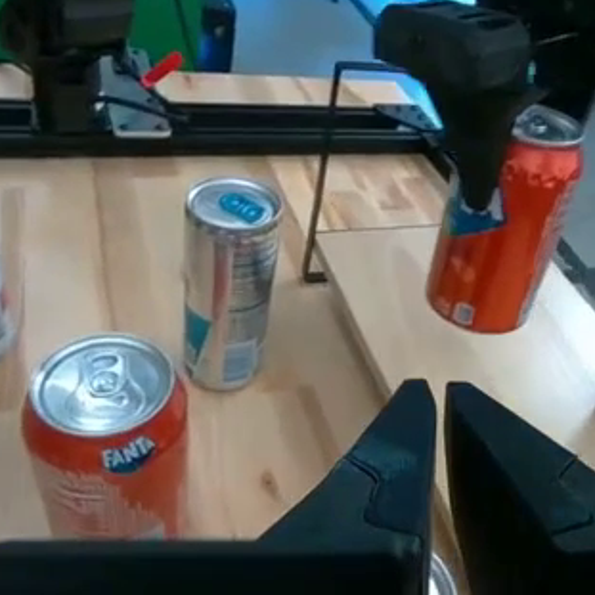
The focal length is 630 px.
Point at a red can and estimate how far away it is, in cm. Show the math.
Position in the image: (496, 245)
Opposite edges: (466, 328), (542, 107)
Size in the image = √((542 - 466)² + (328 - 107)²) = 234 px
Real size ≈ 13.0 cm
Depth = focal length · real size / size in the image = 630 · 13.0 / 234 = 35.0 cm
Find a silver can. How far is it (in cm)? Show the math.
Position in the image: (232, 207)
Opposite edges: (186, 282), (272, 285)
Size in the image = √((272 - 186)² + (285 - 282)²) = 86 px
Real size ≈ 4.9 cm
Depth = focal length · real size / size in the image = 630 · 4.9 / 86 = 35.9 cm
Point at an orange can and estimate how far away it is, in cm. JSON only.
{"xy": [104, 410], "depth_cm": 24.5}
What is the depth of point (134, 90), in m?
0.602
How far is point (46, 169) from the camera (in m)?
0.550
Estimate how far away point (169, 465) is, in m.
0.268
